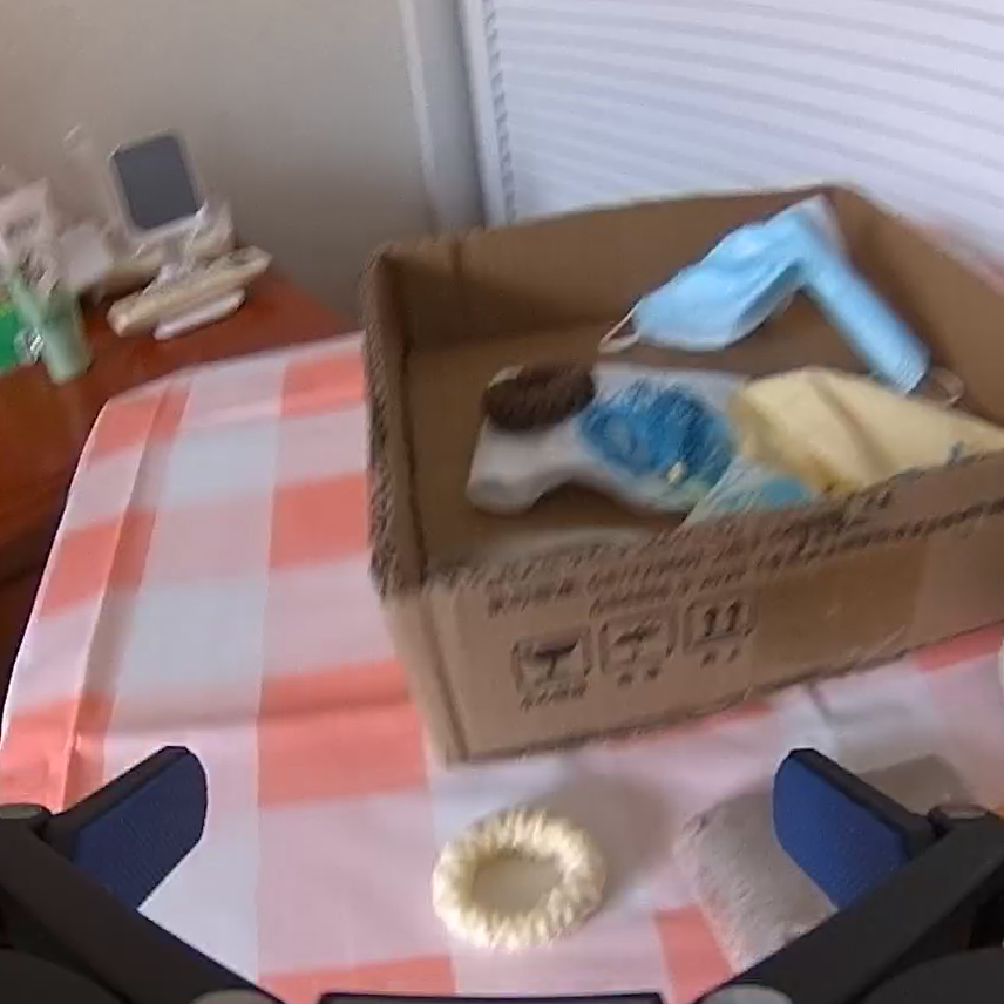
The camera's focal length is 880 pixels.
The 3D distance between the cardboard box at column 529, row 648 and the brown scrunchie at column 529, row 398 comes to 140 mm.
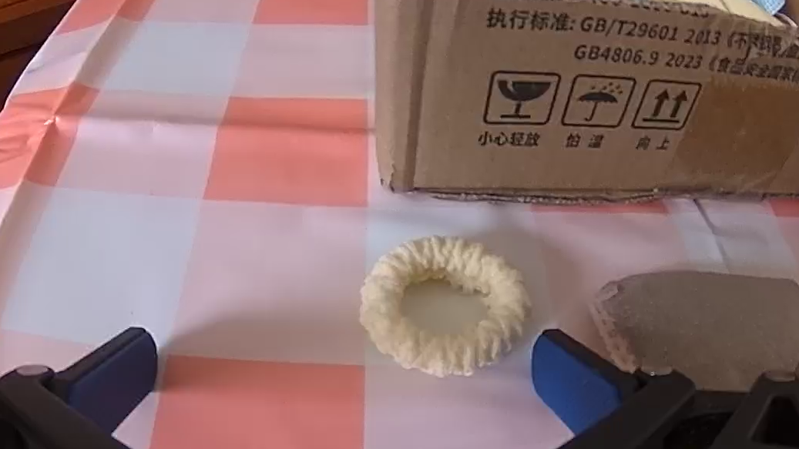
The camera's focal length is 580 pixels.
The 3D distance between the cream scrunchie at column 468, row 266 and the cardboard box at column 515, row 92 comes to 51 mm.
